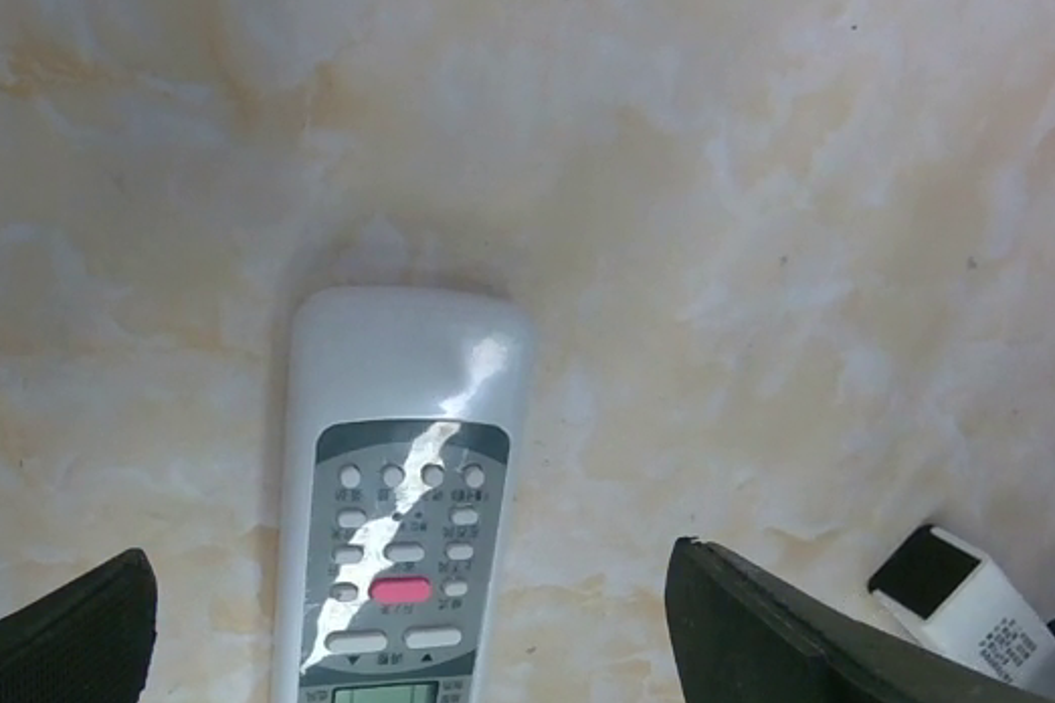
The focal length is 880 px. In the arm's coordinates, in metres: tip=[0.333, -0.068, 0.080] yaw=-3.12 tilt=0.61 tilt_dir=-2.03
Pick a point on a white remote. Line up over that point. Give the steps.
White remote: at (411, 356)
Where the gripper would land: (354, 472)
Offset right in the picture ≈ 0.014 m
Offset up in the picture ≈ 0.025 m
Picture right, in the arm's axes = (cos(yaw), sin(yaw)) = (cos(-3.12), sin(-3.12)) = (-1.000, -0.022)
Picture up, in the arm's axes = (-sin(yaw), cos(yaw)) = (0.022, -1.000)
Move = offset right * picture right + offset up * picture up = 0.014 * (-1.000, -0.022) + 0.025 * (0.022, -1.000) = (-0.013, -0.025) m
Target = tip + move = (0.333, -0.068) + (-0.013, -0.025) = (0.320, -0.093) m
Length of the move = sqrt((-0.013)^2 + (-0.025)^2) = 0.028 m
Lined up before moving (within 0.02 m)? 0.028 >= 0.02, so no
